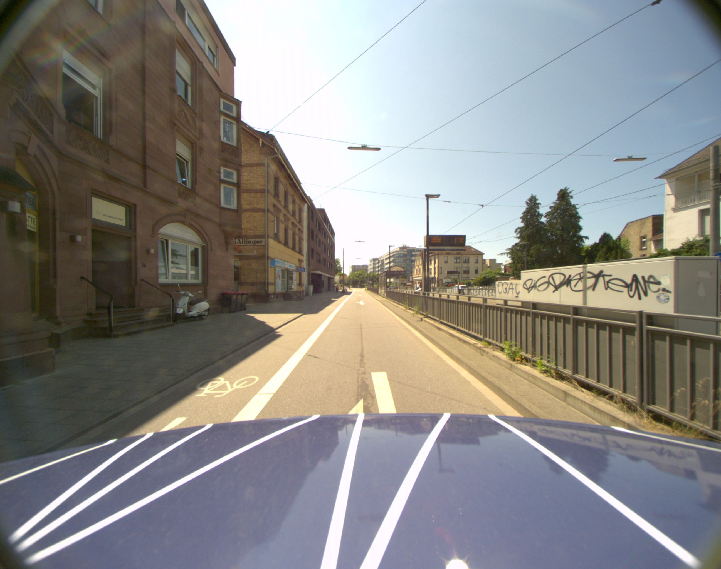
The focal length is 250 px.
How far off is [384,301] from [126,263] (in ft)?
53.1

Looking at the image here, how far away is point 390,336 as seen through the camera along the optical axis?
310 inches

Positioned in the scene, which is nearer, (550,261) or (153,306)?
(153,306)

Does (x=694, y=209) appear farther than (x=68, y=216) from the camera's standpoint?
Yes

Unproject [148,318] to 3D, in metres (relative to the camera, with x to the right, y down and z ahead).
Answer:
(-6.83, 0.99, 8.09)

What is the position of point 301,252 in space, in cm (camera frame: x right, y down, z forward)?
(-757, -445, 3203)

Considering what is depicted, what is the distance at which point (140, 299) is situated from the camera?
8.31 m

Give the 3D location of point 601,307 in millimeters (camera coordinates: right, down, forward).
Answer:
(2525, 215, 2669)

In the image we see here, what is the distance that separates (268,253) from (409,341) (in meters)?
16.4

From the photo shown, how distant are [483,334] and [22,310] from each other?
25.4 ft

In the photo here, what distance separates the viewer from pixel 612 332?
2.53m

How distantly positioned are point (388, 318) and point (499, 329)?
24.5ft

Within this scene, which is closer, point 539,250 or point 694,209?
point 694,209

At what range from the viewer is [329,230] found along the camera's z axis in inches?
2352

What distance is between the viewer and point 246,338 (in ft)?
25.7

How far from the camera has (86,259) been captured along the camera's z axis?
21.7 ft

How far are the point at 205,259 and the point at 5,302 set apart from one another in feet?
28.3

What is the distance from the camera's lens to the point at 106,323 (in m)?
6.57

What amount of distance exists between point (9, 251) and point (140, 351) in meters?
3.03

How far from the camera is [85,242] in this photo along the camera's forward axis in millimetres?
6611

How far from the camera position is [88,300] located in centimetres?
667

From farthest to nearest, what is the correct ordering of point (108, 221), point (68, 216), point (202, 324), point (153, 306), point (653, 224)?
point (653, 224) > point (202, 324) > point (153, 306) > point (108, 221) > point (68, 216)

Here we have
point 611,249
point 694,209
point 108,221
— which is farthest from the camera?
point 611,249
